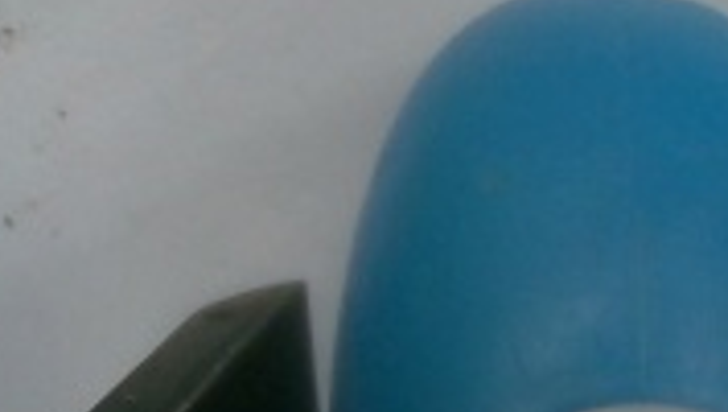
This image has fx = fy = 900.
> Could you work out the distance between the point at (326, 216) and the point at (269, 273), in cm? Number only.
2.2
> Where along the depth axis is the point at (331, 220), counting from the camera, in cm? Number only.
24.0
> what depth is the point at (326, 216) at
In cm, please. Number only.
24.0
> Need depth of the point at (71, 212) from the camera. In cm, please. Number only.
25.0
